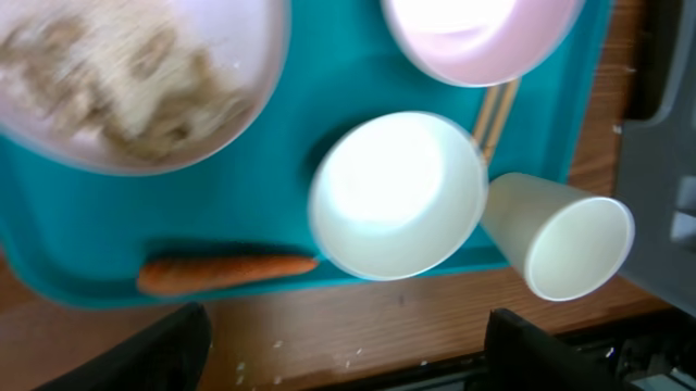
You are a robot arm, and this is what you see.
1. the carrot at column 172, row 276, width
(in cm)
2.1 centimeters.
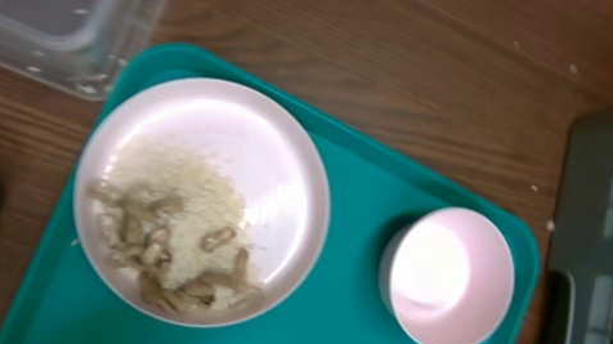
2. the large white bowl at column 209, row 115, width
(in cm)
18.6 centimeters.
